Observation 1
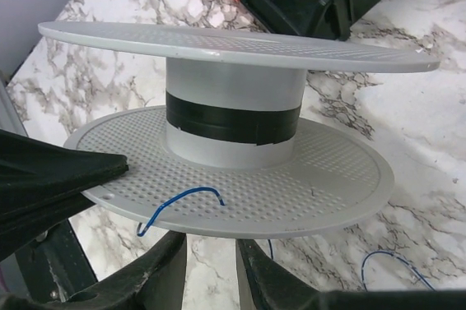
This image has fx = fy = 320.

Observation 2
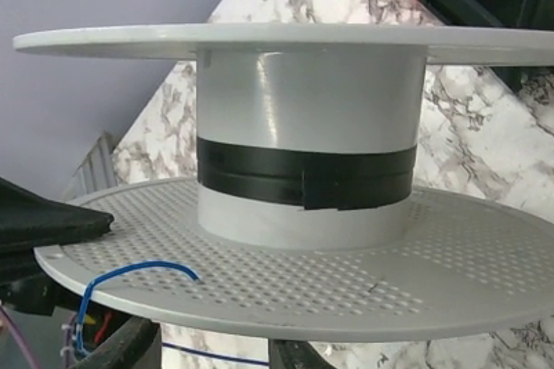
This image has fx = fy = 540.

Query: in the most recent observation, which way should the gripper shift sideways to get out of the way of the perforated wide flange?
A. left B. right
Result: A
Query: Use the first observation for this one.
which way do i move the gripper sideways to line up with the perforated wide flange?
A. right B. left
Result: A
